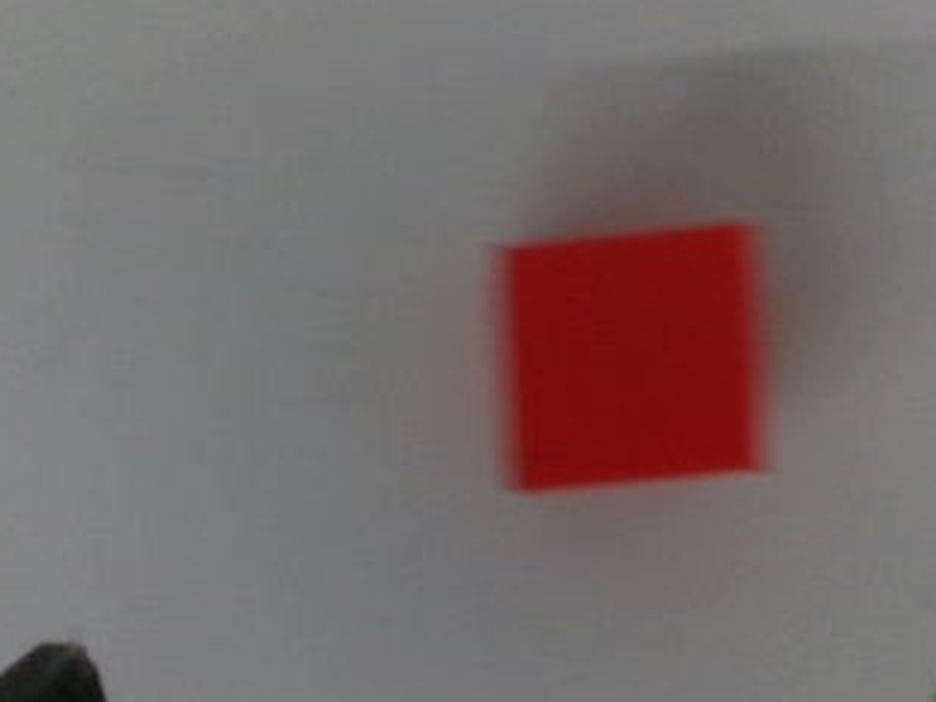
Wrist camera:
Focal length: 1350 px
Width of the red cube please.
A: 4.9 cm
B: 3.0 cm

A

